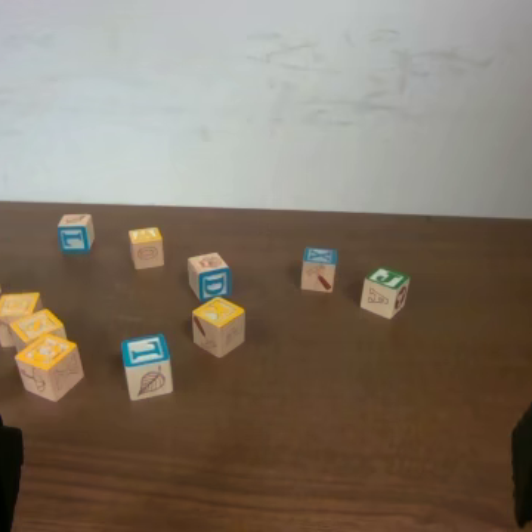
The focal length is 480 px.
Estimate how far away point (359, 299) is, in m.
0.448
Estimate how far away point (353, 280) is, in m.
0.477
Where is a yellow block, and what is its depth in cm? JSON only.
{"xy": [50, 348], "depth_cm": 33.6}
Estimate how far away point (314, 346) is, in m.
0.388
